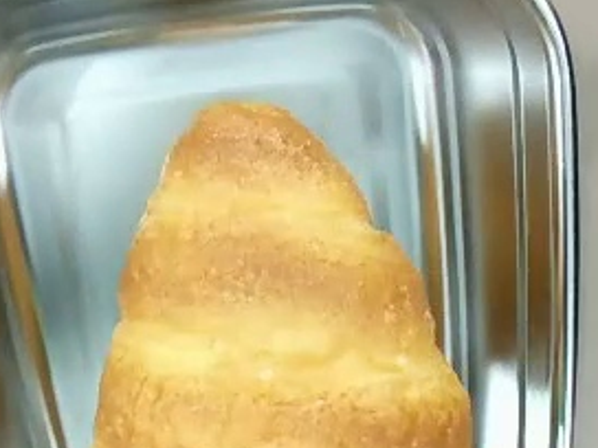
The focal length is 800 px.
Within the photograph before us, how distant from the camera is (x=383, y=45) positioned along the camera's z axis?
18.0 centimetres

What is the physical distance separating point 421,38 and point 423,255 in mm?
52

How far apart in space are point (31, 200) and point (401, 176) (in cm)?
8.7

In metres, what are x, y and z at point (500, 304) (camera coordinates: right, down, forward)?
(0.044, 0.017, 0.170)

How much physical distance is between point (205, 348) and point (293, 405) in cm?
1.4

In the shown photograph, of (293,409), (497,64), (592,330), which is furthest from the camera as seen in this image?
(592,330)

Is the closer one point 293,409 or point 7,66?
point 293,409

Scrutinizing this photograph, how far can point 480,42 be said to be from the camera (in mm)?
154

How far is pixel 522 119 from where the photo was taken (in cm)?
14.9

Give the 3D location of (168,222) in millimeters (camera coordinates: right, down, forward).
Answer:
(-19, 0, 114)

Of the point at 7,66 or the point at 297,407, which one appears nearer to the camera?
the point at 297,407

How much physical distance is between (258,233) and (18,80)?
93mm

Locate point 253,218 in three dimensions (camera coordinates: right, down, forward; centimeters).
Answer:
(-0.6, -0.1, 11.2)

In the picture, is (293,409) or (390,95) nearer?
(293,409)

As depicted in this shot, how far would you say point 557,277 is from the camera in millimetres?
145

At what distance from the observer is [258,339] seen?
0.342ft

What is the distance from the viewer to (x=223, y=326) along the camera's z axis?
4.15 inches

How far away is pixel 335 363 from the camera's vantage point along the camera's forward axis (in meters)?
0.10

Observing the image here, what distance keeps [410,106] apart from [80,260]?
0.09 metres

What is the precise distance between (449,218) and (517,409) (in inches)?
1.90

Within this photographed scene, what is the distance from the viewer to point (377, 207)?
7.50 inches

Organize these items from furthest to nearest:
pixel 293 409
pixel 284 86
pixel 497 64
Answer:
pixel 284 86
pixel 497 64
pixel 293 409

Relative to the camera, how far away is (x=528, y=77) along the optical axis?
14.2 centimetres
